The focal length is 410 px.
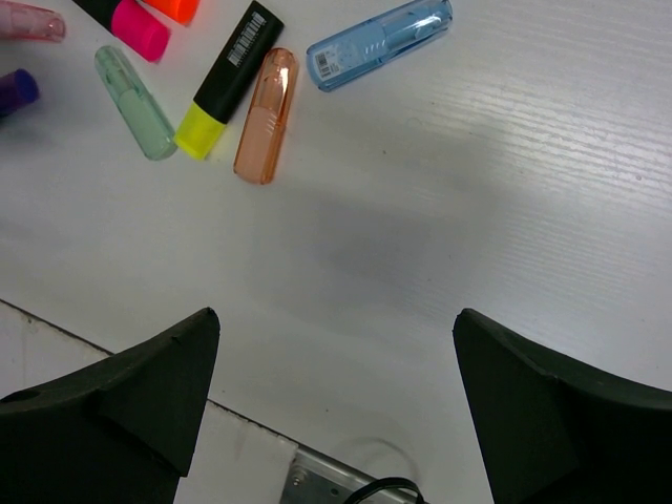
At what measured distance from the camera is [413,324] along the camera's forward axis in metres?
0.278

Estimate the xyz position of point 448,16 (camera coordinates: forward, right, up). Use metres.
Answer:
(0.218, 0.056, 0.128)

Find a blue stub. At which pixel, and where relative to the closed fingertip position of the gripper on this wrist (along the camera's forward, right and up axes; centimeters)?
(380, 43), offset (7.8, 2.3, 14.0)

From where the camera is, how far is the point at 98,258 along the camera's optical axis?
347 mm

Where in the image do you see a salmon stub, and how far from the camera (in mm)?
(266, 116), 259 mm

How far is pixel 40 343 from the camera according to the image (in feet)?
1.282

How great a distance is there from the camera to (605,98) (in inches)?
8.39

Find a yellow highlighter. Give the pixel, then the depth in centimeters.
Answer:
(226, 79), 25.9 centimeters

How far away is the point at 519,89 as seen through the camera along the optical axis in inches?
8.81

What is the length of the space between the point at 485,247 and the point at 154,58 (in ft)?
0.825

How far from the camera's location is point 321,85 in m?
0.245

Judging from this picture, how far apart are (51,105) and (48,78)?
20mm

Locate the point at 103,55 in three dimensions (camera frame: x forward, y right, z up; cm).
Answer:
(28.5, -16.8, 14.1)

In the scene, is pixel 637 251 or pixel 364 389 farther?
pixel 364 389

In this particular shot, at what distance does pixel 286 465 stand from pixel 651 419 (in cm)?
33.1

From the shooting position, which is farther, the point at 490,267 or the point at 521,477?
the point at 490,267

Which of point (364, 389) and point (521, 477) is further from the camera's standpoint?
point (364, 389)

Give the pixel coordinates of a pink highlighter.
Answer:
(137, 28)

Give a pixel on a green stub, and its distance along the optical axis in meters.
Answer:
[137,102], 0.284 meters

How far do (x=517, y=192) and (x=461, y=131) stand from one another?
0.048 metres

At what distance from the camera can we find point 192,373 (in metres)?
0.120

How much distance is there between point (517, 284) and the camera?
0.250m
